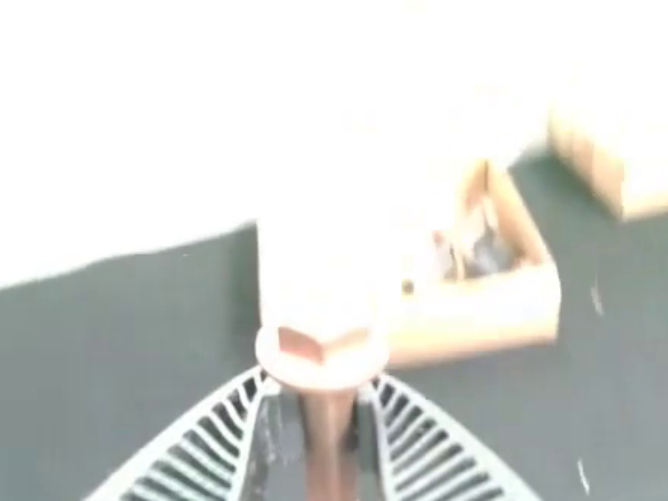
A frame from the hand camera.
Of the pair point (x=530, y=317) and point (x=126, y=34), the one farther out is point (x=126, y=34).
Relative to the camera, point (x=111, y=285) sits at a depth of four hundred eight millimetres.
Point (x=3, y=433) lies at a distance from point (x=126, y=34) of about two hundred twenty-five millimetres.
The camera is separated from point (x=600, y=301) by three hundred sixty-one millimetres.
